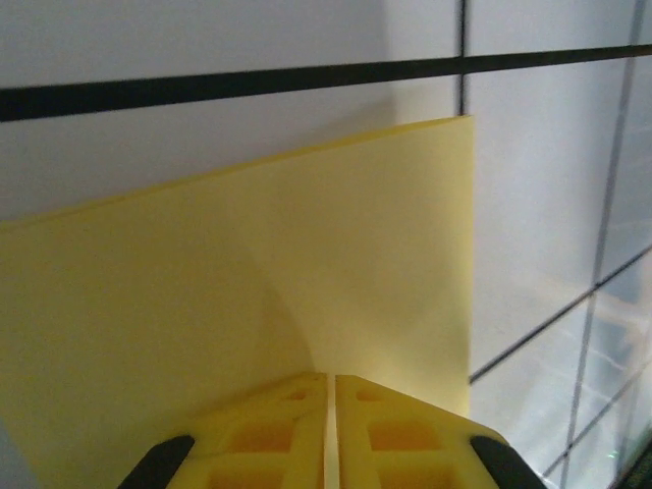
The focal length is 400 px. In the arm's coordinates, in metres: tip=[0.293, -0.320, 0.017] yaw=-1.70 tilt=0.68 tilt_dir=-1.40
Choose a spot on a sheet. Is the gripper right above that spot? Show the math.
Sheet: pixel (256, 276)
Going straight down, the gripper lands at: (321, 386)
Gap right in the picture ≈ -0.016 m
Gap up in the picture ≈ 0.032 m
Picture right, in the arm's axes = (cos(yaw), sin(yaw)) = (cos(-1.70), sin(-1.70)) = (-0.129, -0.992)
Picture up, in the arm's axes = (-sin(yaw), cos(yaw)) = (0.992, -0.129)
Move = gap right × picture right + gap up × picture up = -0.016 × (-0.129, -0.992) + 0.032 × (0.992, -0.129) = (0.034, 0.012) m
New position = tip + move = (0.293, -0.320) + (0.034, 0.012) = (0.327, -0.308) m
Distance to move = √(0.034² + 0.012²) = 0.036 m
Lined up (within 0.02 m)? 0.036 ≥ 0.02, so no
